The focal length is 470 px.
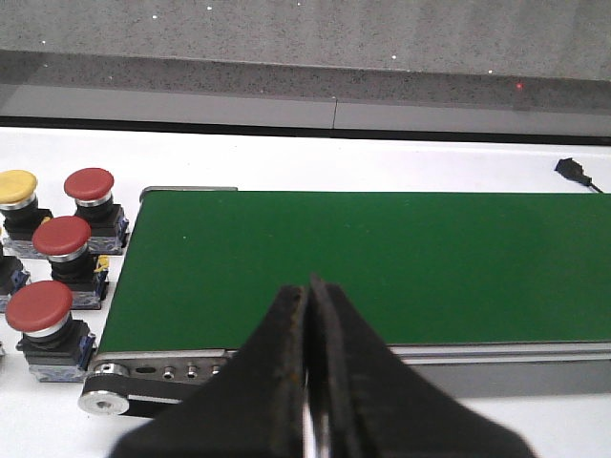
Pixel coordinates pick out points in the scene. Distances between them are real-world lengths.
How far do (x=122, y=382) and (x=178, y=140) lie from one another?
0.345 metres

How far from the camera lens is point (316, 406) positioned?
0.349 feet

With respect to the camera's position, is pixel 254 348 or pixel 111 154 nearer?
pixel 254 348

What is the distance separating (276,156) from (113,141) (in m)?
0.191

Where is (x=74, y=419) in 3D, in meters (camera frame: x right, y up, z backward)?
(-0.156, -0.143, -0.319)

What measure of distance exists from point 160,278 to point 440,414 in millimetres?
286

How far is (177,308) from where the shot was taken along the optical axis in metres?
0.307

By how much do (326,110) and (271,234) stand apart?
0.251 m

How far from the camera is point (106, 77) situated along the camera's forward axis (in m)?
0.522

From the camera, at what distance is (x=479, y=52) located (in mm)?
577

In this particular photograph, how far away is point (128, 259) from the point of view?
33.7 cm

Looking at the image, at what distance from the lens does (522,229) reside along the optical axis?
1.258 feet

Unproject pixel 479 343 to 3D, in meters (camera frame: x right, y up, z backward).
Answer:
(0.111, -0.087, -0.302)

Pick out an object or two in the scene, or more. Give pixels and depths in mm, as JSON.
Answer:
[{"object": "white table", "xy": [382, 157], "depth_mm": 564}]

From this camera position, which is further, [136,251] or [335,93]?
[335,93]

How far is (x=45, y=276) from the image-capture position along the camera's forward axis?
405mm

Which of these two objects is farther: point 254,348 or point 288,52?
point 288,52

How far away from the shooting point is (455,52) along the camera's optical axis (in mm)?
574
